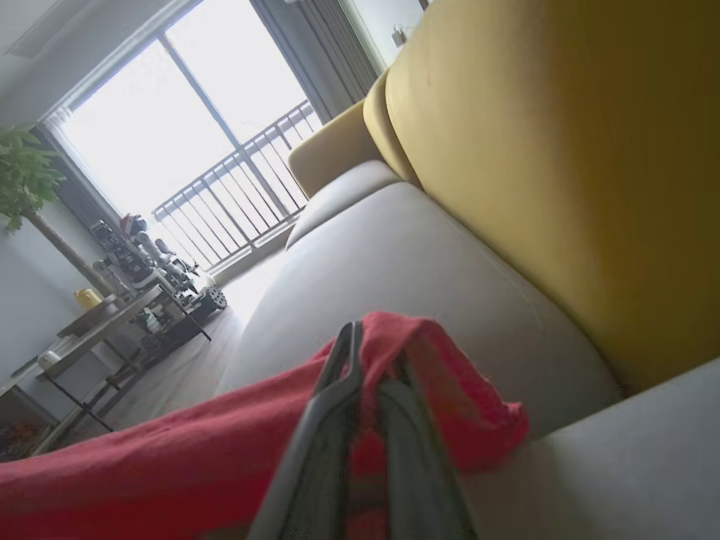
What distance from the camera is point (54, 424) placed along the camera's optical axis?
6.917ft

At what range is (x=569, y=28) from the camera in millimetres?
232

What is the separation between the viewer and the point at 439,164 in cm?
65.9

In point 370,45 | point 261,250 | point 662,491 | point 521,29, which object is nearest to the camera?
point 662,491

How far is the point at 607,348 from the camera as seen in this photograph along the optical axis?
1.151ft

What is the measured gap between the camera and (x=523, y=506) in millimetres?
232

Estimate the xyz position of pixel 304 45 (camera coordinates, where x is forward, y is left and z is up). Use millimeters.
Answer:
(2798, 414, 1690)

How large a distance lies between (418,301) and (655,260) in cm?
29.1

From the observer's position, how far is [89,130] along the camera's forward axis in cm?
309.9

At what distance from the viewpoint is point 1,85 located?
8.379 ft

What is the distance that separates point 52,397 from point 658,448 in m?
2.874

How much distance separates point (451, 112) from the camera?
0.432 meters

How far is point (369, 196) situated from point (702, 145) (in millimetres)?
1166

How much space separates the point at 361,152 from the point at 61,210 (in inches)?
103.85

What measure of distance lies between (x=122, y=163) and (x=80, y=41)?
3.073ft

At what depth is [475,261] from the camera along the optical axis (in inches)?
22.16

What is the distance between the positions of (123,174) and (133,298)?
4.400 feet

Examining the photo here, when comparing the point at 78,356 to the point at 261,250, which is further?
the point at 261,250

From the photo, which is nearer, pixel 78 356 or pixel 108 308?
pixel 78 356

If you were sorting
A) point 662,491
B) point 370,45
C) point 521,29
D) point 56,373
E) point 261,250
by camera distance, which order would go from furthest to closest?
point 261,250, point 370,45, point 56,373, point 521,29, point 662,491

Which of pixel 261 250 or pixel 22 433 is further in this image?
pixel 261 250

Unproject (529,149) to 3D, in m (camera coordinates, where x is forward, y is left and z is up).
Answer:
(0.291, -0.133, 0.094)

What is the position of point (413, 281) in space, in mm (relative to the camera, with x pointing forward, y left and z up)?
(585, -85, -19)
